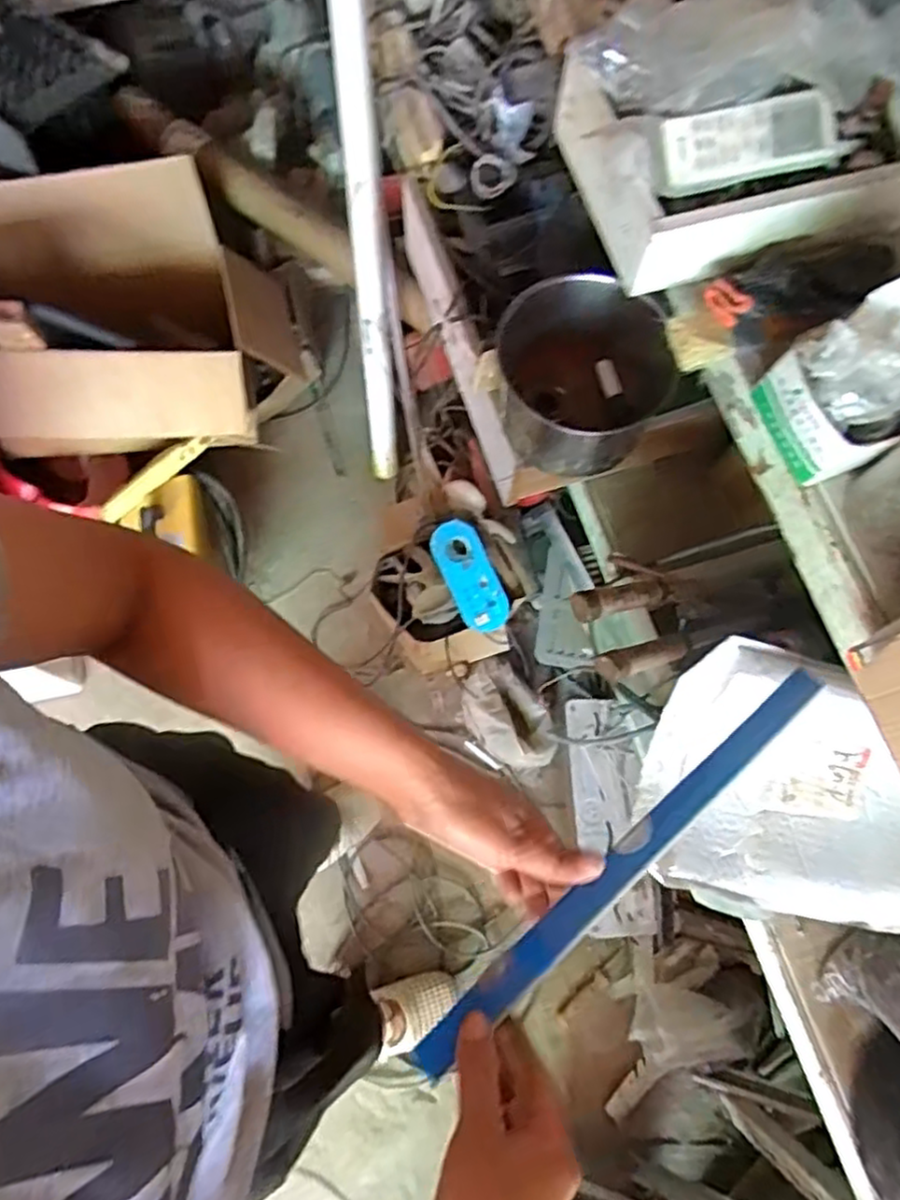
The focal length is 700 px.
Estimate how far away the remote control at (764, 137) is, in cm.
50.9
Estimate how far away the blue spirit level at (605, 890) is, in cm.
44.7
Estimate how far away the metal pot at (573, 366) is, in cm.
81.4
